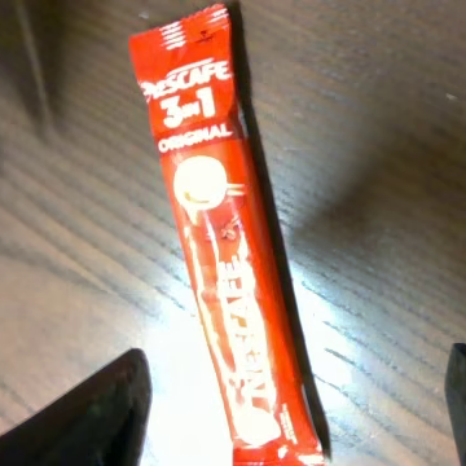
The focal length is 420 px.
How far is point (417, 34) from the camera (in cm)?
11.8
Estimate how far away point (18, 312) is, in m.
0.174
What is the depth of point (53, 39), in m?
0.147
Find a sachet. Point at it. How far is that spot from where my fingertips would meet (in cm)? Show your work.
Where the fingertips would meet: pixel (289, 385), depth ≈ 9.5 cm
Sachet: pixel (223, 246), depth ≈ 13.1 cm
Forward = object depth - fingertip depth = 13.1 - 9.5 = 3.6 cm
Right of the fingertips ≈ -2.1 cm
Down from the fingertips ≈ -3.0 cm
Total distance = √(forward² + right² + down²) = √(3.6² + (-2.1)² + (-3.0)²) = 5.1 cm
